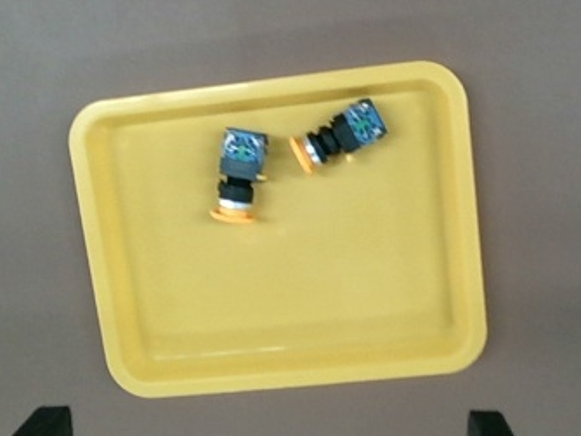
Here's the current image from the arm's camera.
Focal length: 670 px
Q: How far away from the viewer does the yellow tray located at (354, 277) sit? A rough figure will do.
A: 60 centimeters
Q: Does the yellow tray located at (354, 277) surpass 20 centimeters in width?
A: yes
